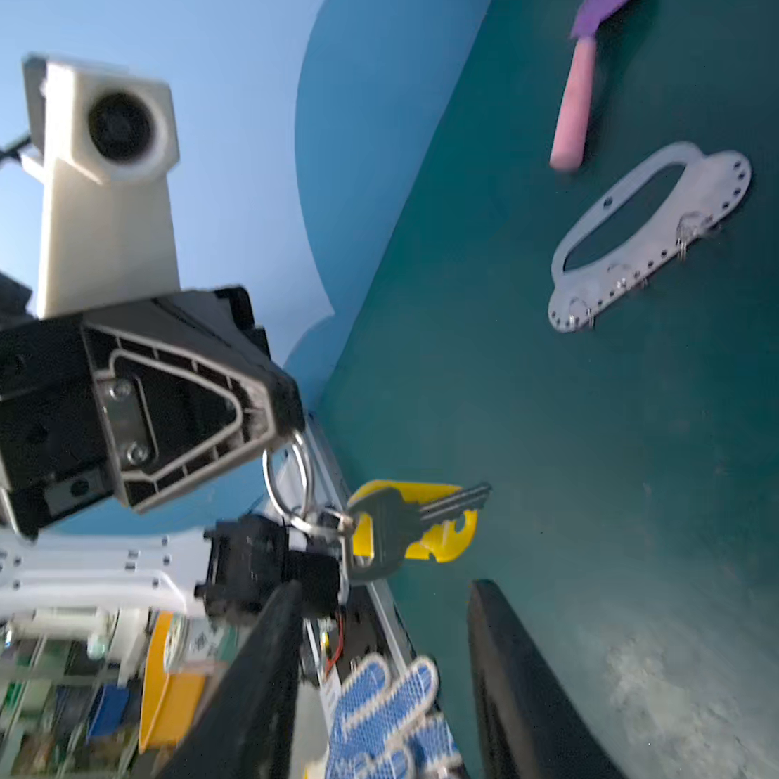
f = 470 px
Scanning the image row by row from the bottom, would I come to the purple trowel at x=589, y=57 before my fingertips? no
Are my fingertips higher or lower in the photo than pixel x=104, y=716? higher
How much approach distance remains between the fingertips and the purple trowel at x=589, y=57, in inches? 15.3 inches
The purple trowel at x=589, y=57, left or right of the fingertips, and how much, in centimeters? right 18.0 centimeters
